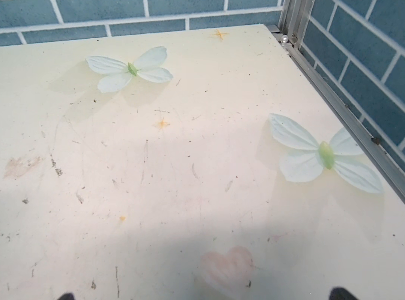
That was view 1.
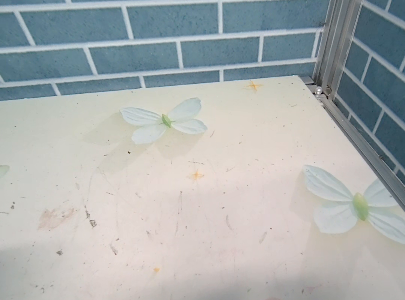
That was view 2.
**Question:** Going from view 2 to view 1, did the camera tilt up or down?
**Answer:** down

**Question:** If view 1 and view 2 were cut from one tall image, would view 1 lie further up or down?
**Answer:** down

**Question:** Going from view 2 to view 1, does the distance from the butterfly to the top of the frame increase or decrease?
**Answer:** decrease

